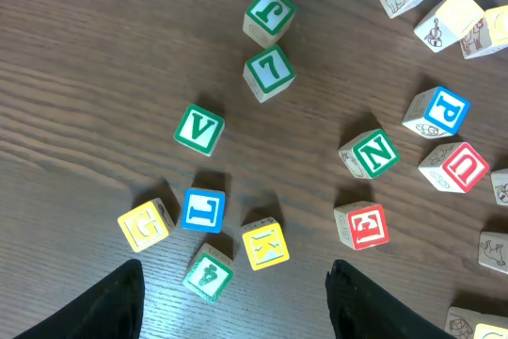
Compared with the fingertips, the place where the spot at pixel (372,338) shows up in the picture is lower.
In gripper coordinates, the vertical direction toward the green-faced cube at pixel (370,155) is down.
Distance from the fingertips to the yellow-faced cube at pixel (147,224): 151 mm.
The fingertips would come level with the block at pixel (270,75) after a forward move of 173 mm.
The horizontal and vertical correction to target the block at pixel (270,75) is 29 mm right and 34 mm up.
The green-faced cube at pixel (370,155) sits 184 mm from the gripper's fingertips.
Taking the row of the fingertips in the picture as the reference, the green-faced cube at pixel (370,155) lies above it.
